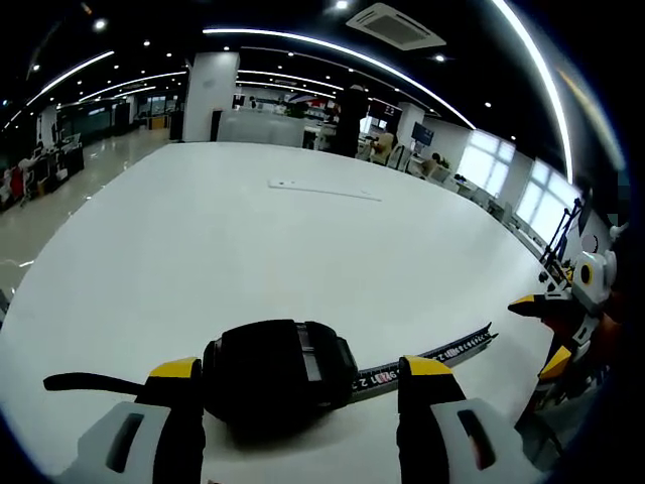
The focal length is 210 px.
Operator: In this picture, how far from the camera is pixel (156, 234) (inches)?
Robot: Estimated at 9.6in.
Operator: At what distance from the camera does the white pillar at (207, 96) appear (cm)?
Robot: It's about 378.1cm away.
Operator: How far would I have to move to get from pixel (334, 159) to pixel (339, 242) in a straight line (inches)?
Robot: Estimated: 26.3in.
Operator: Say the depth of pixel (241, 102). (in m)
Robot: That's 4.692m.
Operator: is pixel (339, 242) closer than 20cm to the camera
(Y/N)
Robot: N
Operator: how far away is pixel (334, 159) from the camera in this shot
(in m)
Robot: It's about 0.862m away.
